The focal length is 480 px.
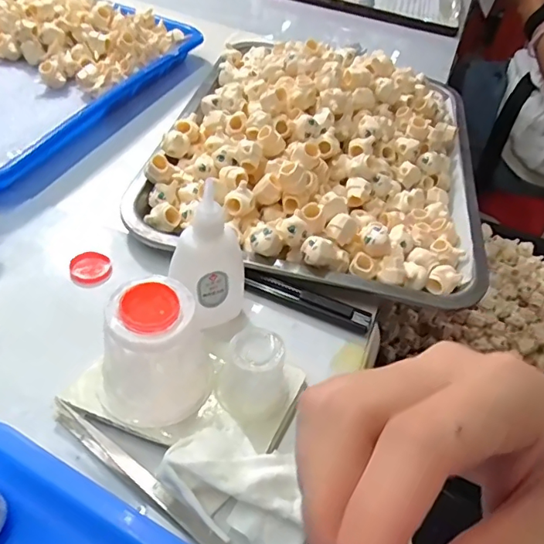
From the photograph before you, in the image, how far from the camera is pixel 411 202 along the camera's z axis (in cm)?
38.2

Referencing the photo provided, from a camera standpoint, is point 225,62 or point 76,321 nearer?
point 76,321

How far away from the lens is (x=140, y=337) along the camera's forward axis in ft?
0.685

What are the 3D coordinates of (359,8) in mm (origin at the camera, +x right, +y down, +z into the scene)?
(129, -384, 717)

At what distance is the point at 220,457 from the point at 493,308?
469 millimetres

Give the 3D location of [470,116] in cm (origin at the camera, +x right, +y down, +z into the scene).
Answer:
(37.7, -29.6, 92.0)

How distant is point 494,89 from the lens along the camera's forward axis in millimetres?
915

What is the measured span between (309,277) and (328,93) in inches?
6.44

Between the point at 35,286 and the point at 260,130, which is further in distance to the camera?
the point at 260,130

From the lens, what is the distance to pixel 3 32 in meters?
0.477

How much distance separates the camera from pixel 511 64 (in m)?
0.948

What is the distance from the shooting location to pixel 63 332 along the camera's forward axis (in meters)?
0.285

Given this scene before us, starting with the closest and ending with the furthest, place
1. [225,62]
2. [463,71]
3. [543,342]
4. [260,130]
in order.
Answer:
1. [260,130]
2. [225,62]
3. [543,342]
4. [463,71]

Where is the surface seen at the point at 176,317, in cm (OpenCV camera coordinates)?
(-4.3, 2.0, 21.9)

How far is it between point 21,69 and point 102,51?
0.079 meters

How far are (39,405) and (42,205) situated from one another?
168 millimetres

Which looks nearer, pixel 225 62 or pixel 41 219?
pixel 41 219

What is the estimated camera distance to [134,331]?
209 mm

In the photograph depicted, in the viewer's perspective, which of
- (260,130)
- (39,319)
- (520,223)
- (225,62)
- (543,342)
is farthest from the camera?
(520,223)

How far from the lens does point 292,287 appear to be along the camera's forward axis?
32.1 centimetres

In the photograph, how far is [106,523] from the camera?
0.197m

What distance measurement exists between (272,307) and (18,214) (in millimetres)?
196

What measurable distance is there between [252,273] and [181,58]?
1.059ft
